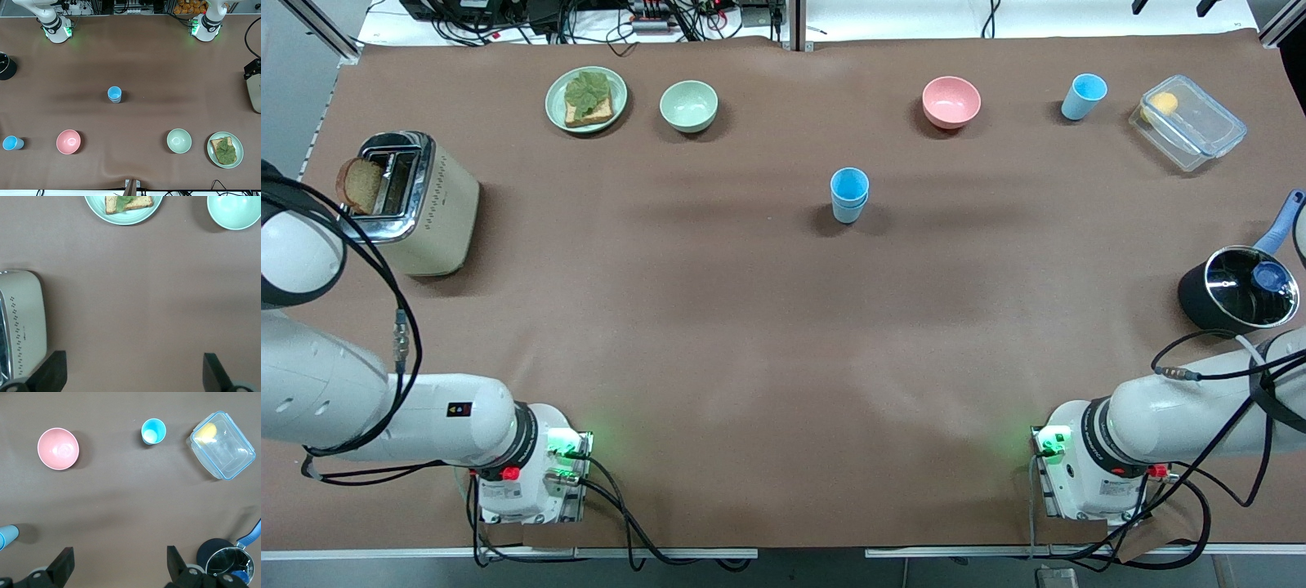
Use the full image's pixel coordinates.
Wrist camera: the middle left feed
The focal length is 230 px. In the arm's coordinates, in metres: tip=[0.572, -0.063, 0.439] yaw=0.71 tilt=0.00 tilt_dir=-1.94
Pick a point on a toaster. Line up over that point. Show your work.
Toaster: at (0, 324)
Going straight down, the gripper lands at: (146, 286)
Gap right in the picture ≈ -0.274 m
Gap up in the picture ≈ -0.043 m
Picture right, in the arm's axes = (cos(yaw), sin(yaw)) = (cos(0.71), sin(0.71)) = (0.758, 0.652)
Picture up, in the arm's axes = (-sin(yaw), cos(yaw)) = (-0.652, 0.758)
Move = gap right × picture right + gap up × picture up = -0.274 × (0.758, 0.652) + (-0.043) × (-0.652, 0.758) = (-0.180, -0.211) m
Goal = tip + move = (0.572, -0.063) + (-0.180, -0.211) = (0.392, -0.274) m
Distance to move = √((-0.180)² + (-0.211)²) = 0.277 m
Already lined up (within 0.02 m)? 0.277 ≥ 0.02, so no
